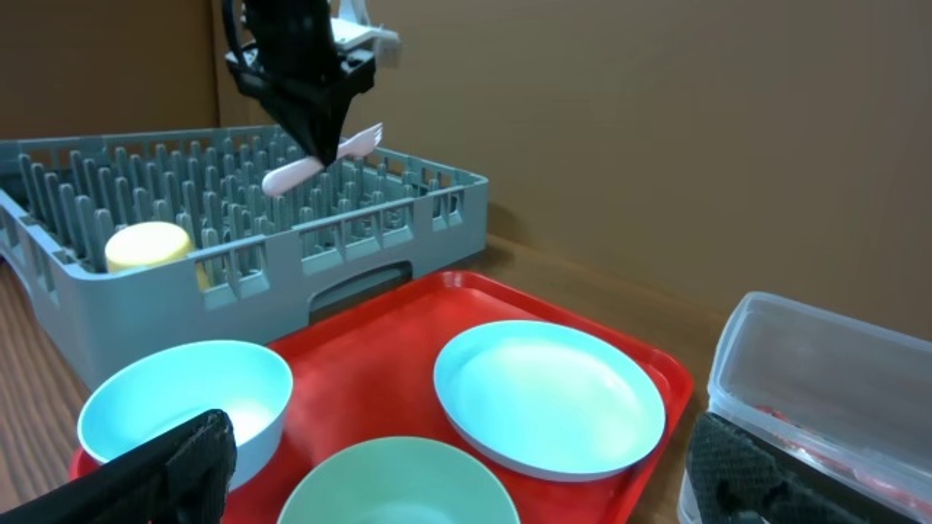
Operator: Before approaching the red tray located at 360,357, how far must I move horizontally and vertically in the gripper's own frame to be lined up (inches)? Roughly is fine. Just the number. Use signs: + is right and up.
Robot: (-4, -7)
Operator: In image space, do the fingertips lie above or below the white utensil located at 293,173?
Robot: Below
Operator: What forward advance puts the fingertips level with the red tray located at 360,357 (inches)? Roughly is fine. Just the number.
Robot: 11
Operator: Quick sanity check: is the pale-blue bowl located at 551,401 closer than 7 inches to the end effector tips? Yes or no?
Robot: No
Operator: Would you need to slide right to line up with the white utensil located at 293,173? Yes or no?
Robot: No
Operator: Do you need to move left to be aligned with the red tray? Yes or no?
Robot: Yes
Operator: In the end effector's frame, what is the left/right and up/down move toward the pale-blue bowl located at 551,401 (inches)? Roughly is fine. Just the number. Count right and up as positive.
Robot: (3, -8)
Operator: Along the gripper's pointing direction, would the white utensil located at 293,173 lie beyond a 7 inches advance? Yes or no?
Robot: Yes
